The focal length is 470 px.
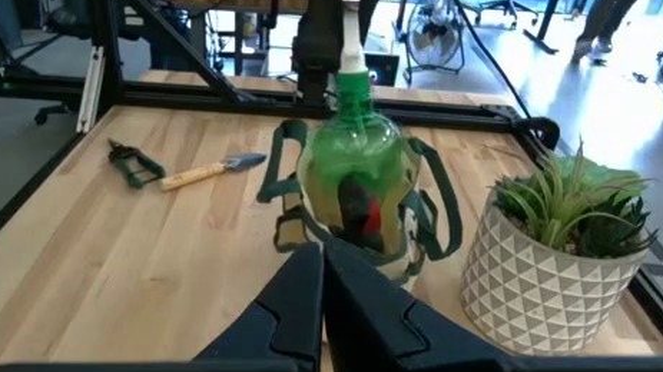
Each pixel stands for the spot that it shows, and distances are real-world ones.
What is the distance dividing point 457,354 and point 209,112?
0.810 m

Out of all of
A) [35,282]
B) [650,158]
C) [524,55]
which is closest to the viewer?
[35,282]

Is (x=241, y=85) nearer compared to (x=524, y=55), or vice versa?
(x=241, y=85)

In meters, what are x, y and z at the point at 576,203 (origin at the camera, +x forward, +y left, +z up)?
(0.382, -0.189, -0.014)

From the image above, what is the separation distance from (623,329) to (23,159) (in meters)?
2.531

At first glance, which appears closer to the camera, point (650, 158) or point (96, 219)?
point (96, 219)

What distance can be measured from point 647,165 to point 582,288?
2.761 meters

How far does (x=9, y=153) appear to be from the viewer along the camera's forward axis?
2.222 meters

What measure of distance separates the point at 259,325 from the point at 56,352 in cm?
41.6

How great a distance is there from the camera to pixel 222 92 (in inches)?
32.19

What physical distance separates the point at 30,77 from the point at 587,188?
0.904 metres

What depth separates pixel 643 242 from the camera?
0.392 m

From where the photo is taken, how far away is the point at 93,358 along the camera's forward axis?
15.20 inches

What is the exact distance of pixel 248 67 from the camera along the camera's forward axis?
293.0 cm

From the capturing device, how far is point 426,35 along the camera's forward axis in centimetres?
368.0

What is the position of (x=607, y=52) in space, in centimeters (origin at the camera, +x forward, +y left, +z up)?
(397.0, -220.7, 107.6)

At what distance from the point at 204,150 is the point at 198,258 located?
24.5 centimetres

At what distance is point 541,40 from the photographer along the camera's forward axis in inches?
161.94

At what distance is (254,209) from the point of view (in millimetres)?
594

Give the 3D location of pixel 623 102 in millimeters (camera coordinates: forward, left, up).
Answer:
(3488, -2045, 590)

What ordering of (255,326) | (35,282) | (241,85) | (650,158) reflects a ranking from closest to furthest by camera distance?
1. (255,326)
2. (35,282)
3. (241,85)
4. (650,158)

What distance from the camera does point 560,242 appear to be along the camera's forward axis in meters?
0.396

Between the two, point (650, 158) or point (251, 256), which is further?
point (650, 158)
